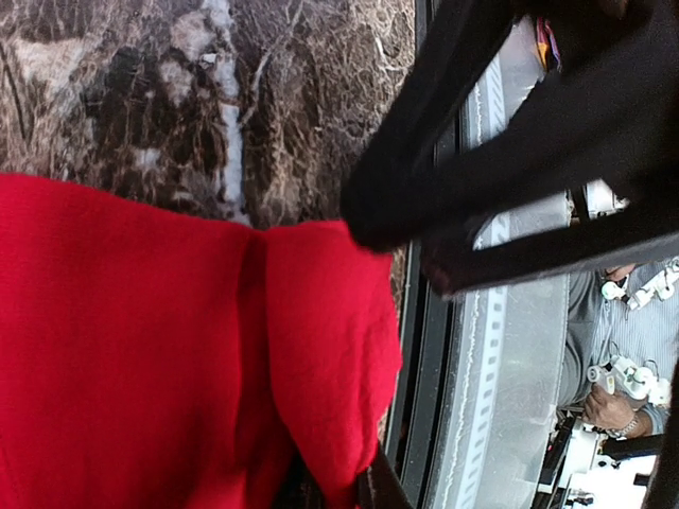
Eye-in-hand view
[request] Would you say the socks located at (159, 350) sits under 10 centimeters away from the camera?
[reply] Yep.
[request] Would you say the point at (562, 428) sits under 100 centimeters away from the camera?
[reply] Yep.
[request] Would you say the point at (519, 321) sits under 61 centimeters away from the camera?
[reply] Yep.
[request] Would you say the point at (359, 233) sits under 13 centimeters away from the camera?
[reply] Yep.
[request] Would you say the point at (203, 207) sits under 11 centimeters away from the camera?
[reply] Yep.
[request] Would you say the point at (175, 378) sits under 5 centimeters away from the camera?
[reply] Nope.
